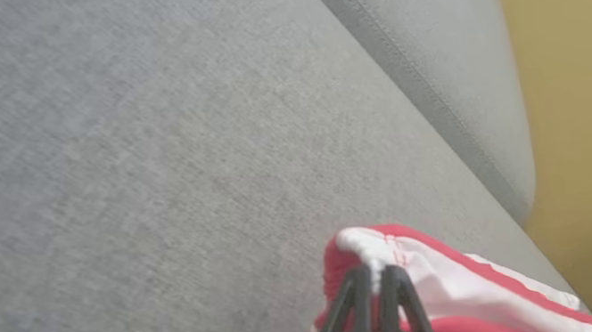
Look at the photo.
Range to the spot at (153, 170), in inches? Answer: 5.5 inches.
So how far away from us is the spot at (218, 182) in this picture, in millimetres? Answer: About 152 millimetres.
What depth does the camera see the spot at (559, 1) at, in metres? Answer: Depth: 1.056 metres.
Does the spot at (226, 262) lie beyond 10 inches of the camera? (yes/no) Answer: No.
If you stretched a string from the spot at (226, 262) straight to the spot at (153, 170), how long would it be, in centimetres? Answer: Just about 3.4 centimetres.
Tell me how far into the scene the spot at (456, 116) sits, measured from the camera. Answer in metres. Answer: 0.515 metres from the camera.
